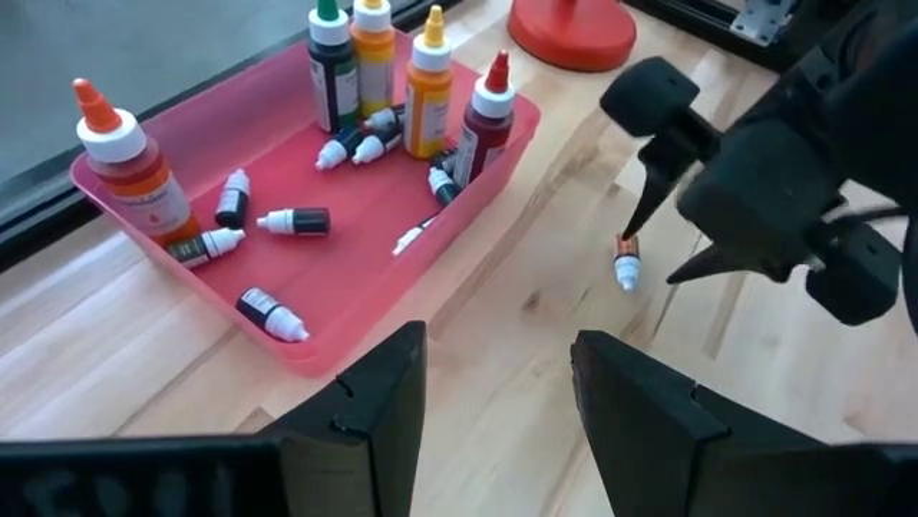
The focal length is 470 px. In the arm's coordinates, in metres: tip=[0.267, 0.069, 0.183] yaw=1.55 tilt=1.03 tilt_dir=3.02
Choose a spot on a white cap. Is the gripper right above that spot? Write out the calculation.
White cap: pixel (116, 145)
Going straight down, the gripper lands at: (423, 505)
Gap right in the picture ≈ -0.179 m
Gap up in the picture ≈ 0.143 m
Picture right, in the arm's axes = (cos(yaw), sin(yaw)) = (cos(1.55), sin(1.55)) = (0.021, 1.000)
Picture up, in the arm's axes = (-sin(yaw), cos(yaw)) = (-1.000, 0.021)
Move = gap right * picture right + gap up * picture up = -0.179 * (0.021, 1.000) + 0.143 * (-1.000, 0.021) = (-0.147, -0.176) m
Goal = tip + move = (0.267, 0.069) + (-0.147, -0.176) = (0.120, -0.107) m
Length of the move = sqrt((-0.147)^2 + (-0.176)^2) = 0.229 m
Lined up (within 0.02 m)? 0.229 >= 0.02, so no
